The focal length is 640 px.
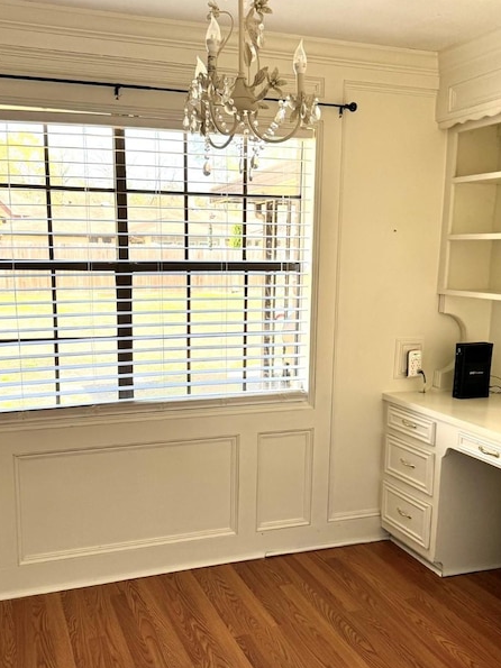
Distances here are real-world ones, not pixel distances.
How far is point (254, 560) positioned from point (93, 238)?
6.13ft

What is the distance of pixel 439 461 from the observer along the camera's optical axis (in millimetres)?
3157

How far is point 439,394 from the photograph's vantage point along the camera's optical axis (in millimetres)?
3544

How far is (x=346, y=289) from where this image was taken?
11.2 feet

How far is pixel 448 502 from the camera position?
3179 mm

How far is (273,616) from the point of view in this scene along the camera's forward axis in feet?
9.23

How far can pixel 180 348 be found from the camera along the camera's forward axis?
312 cm

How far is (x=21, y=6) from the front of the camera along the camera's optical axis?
8.97 ft

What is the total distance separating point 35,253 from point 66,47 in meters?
0.89

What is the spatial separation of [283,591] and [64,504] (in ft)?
3.77

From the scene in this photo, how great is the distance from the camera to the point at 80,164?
9.56 feet

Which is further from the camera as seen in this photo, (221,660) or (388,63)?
(388,63)

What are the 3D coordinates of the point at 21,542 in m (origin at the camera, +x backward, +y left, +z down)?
(-2.94, 1.09, 1.00)

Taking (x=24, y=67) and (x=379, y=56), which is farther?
(x=379, y=56)

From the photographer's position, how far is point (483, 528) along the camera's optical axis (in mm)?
3286

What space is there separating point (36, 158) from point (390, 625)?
2.59 metres

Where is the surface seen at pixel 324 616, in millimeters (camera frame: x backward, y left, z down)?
(-2824, -335, 1287)

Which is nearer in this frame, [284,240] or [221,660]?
[221,660]

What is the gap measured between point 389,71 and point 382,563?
2563 mm

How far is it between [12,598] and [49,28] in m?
2.58

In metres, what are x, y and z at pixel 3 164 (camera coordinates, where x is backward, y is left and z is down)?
(-2.79, 1.07, -0.73)
